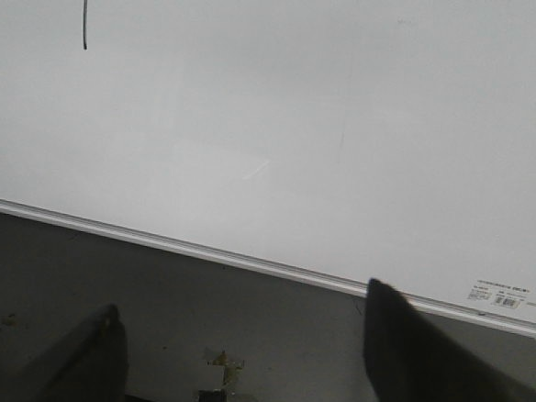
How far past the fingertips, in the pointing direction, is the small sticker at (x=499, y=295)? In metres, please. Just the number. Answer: 0.277
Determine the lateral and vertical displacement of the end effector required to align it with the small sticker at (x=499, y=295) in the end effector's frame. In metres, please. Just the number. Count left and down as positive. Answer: [-0.239, 0.155]
